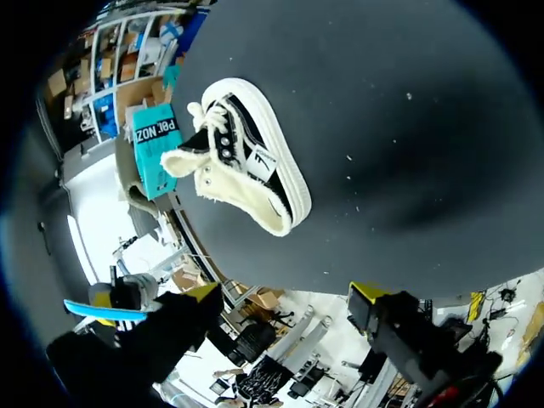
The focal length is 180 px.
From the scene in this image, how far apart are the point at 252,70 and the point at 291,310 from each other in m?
2.50

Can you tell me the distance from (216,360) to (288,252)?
359.3 centimetres

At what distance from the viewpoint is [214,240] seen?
2.012 ft

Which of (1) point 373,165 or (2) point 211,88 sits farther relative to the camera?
(2) point 211,88

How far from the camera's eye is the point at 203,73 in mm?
265

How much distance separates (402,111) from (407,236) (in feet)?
0.44

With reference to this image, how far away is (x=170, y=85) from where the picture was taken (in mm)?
1035

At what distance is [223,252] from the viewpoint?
0.59 meters

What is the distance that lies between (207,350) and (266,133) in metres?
3.68

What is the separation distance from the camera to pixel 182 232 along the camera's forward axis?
4.267 feet

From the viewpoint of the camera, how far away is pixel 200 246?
1317 millimetres

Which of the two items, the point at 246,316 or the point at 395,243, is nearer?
the point at 395,243

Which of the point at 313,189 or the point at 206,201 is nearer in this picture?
the point at 313,189

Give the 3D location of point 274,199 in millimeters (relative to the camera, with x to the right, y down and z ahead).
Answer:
(-11, -21, 210)

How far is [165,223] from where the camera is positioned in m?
1.36

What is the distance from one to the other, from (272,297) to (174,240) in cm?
124.3

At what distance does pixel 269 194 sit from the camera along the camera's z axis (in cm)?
20.7

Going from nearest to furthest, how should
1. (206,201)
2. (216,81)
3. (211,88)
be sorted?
(211,88) → (216,81) → (206,201)

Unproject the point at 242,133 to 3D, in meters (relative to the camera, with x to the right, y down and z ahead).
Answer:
(-0.050, -0.103, 0.198)

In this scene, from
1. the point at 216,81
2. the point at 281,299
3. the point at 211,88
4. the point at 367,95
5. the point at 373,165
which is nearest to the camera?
the point at 367,95

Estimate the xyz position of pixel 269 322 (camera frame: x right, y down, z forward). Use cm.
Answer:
(-21.0, 163.0, 240.6)

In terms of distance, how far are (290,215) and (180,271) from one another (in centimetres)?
167.8

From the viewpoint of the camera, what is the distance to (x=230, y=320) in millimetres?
2372
